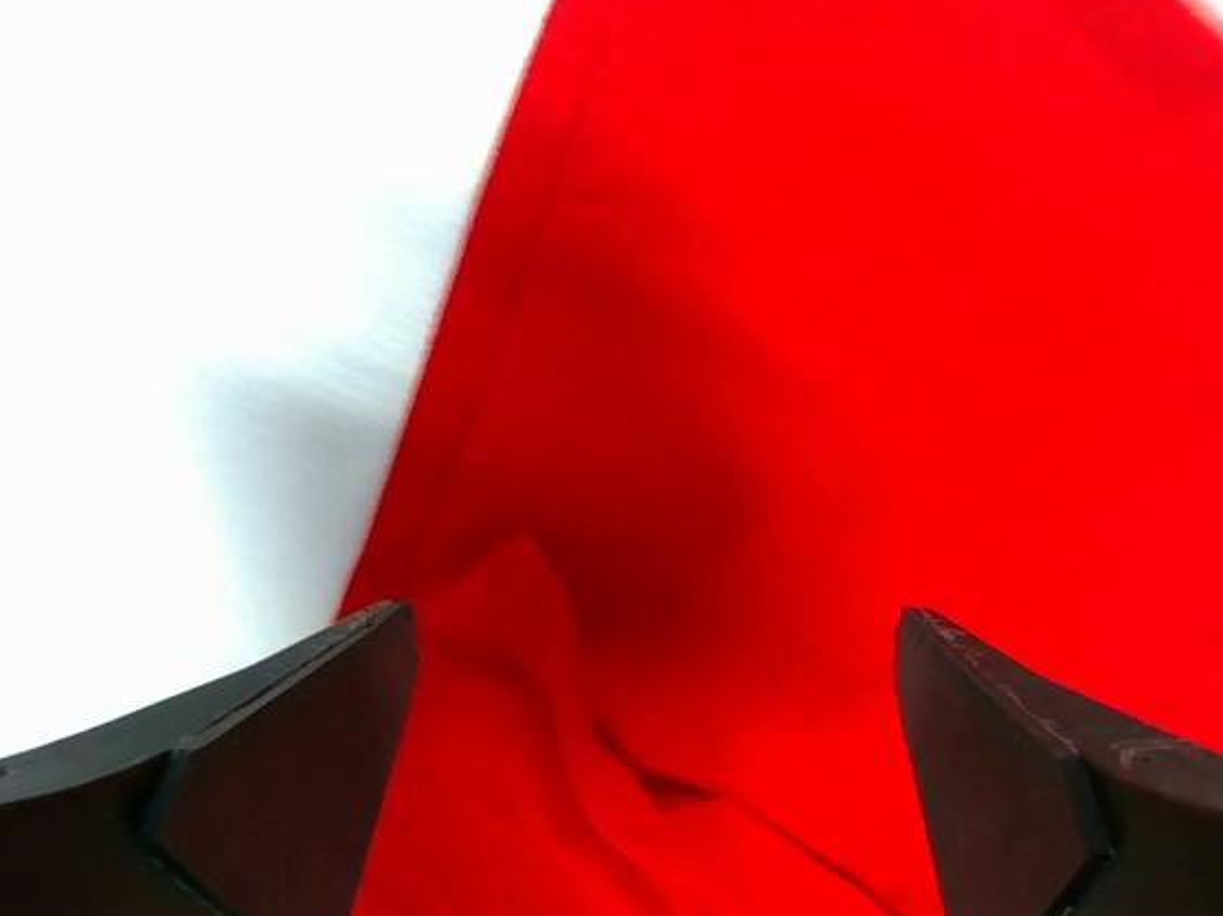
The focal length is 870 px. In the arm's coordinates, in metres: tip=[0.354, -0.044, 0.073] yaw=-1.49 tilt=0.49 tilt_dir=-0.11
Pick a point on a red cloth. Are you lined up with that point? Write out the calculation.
Red cloth: at (984, 310)
Spot straight below the gripper: (635, 498)
Error right in the picture ≈ 0.080 m
Error up in the picture ≈ 0.043 m
Picture right, in the arm's axes = (cos(yaw), sin(yaw)) = (cos(-1.49), sin(-1.49)) = (0.081, -0.997)
Picture up, in the arm's axes = (-sin(yaw), cos(yaw)) = (0.997, 0.081)
Move = error right × picture right + error up × picture up = 0.080 × (0.081, -0.997) + 0.043 × (0.997, 0.081) = (0.049, -0.076) m
Goal = tip + move = (0.354, -0.044) + (0.049, -0.076) = (0.403, -0.120) m
Length of the move = √(0.049² + (-0.076)²) = 0.090 m
Lined up (within 0.02 m)? 0.090 ≥ 0.02, so no
